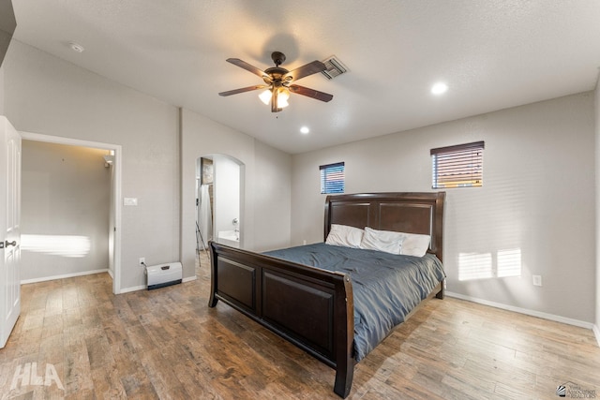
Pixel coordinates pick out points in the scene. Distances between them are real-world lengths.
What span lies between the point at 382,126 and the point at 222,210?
14.8 ft

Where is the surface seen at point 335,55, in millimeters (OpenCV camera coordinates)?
(360, -1478, 2525)

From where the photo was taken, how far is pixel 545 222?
2.93 m

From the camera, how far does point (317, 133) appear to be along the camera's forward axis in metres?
4.66

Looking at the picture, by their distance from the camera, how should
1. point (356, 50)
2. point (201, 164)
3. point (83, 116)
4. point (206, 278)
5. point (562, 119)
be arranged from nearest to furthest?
point (356, 50)
point (562, 119)
point (83, 116)
point (206, 278)
point (201, 164)

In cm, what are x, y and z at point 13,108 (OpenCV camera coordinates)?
(-353, -113, 304)

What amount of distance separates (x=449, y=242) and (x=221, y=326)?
3.29 meters

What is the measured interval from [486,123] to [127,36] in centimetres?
455

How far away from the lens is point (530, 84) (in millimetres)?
2670

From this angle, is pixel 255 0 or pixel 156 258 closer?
pixel 255 0

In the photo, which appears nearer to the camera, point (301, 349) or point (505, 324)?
point (301, 349)

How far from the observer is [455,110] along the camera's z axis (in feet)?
10.9

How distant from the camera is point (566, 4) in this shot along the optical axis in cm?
174

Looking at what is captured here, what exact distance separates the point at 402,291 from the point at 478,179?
6.92 feet

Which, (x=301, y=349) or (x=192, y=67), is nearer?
(x=301, y=349)

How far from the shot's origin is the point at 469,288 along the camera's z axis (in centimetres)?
347

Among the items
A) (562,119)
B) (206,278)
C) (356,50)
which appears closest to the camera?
(356,50)

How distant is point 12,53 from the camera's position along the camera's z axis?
119 inches

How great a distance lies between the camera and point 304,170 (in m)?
5.86

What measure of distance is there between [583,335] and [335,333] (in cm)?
280

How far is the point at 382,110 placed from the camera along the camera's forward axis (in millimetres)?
3551

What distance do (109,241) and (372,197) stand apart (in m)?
5.15

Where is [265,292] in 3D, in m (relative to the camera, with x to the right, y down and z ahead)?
(-0.35, 0.94, 2.51)
